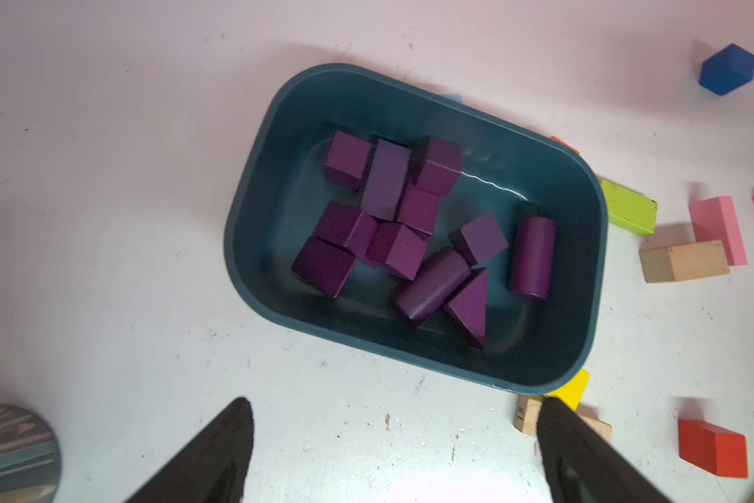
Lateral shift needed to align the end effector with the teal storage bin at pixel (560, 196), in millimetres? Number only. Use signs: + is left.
-133
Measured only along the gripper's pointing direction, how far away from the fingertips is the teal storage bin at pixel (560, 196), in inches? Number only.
7.4
